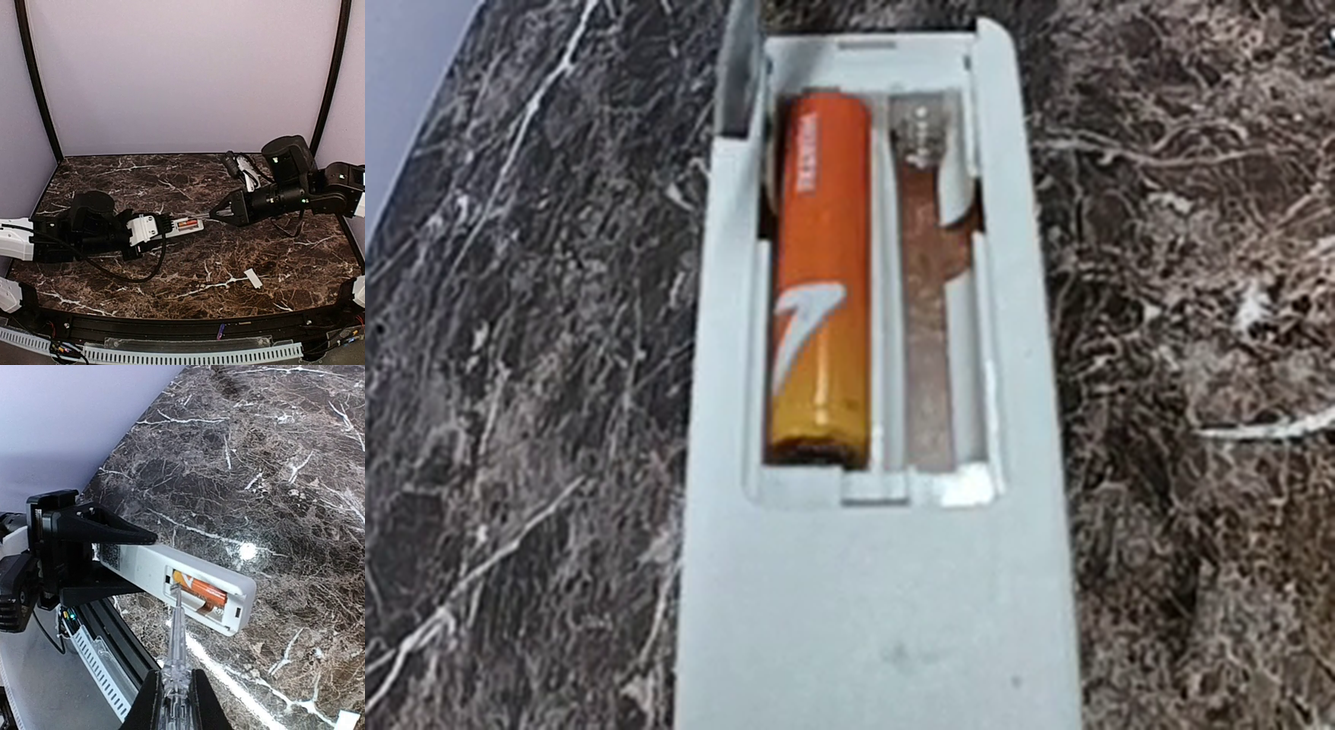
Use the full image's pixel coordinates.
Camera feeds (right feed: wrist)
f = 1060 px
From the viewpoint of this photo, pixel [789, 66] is 12 centimeters away.
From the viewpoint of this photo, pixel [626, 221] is 47 centimeters away.
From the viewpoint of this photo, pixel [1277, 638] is 25 centimeters away.
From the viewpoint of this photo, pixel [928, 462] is 10 centimeters away.
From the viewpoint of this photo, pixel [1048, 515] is 9 centimeters away.
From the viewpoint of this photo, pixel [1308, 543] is 25 centimeters away.
